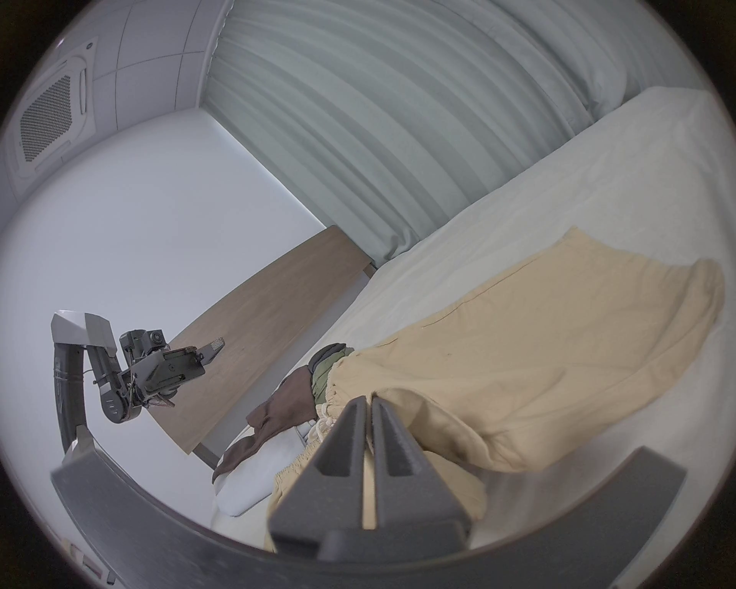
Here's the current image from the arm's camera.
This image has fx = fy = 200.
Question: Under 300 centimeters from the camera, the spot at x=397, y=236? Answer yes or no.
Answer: Yes

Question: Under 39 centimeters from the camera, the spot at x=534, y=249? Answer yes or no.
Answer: Yes

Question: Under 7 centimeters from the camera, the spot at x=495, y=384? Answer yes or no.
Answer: No

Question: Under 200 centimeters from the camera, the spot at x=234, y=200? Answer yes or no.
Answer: Yes

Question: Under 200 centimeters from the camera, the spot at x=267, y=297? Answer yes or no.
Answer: Yes

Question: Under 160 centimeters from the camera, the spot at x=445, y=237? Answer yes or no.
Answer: Yes

